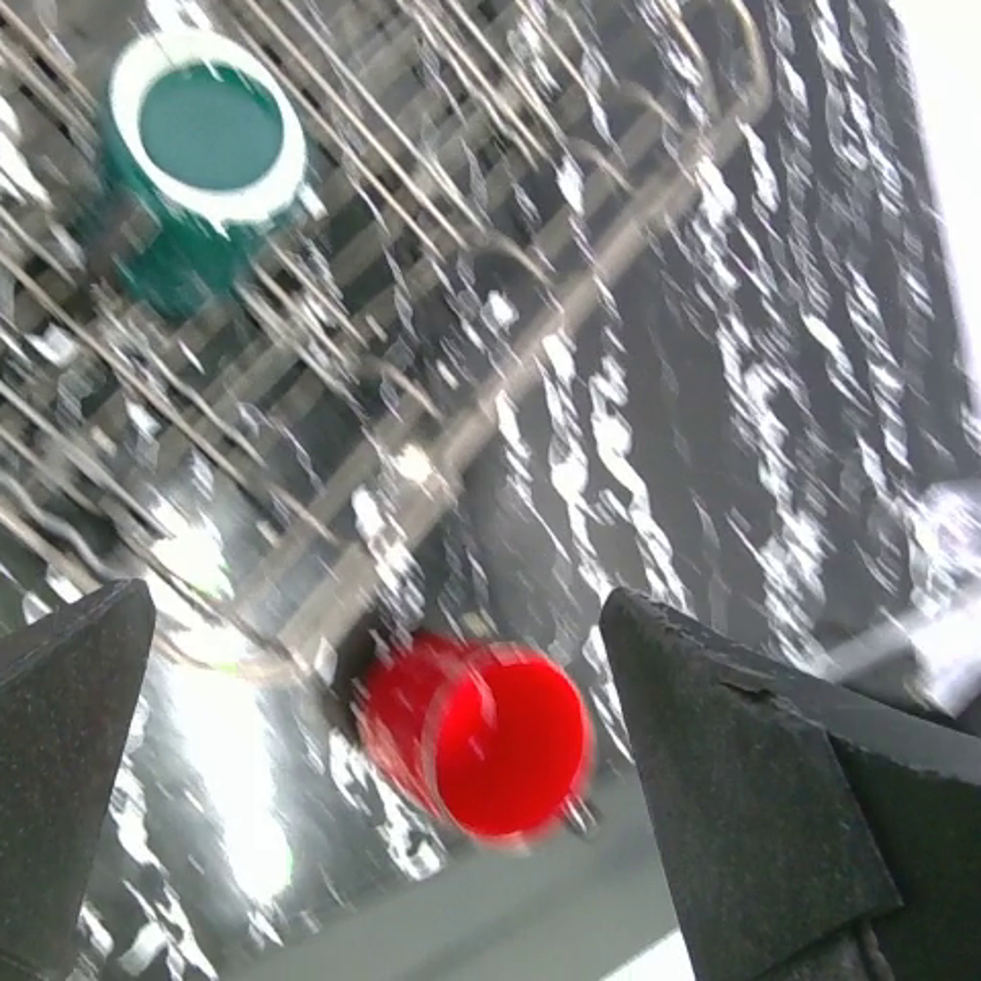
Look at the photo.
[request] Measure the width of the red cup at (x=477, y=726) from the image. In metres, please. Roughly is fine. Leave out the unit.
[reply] 0.11
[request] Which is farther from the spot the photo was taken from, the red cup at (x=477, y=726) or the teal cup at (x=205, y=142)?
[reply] red cup
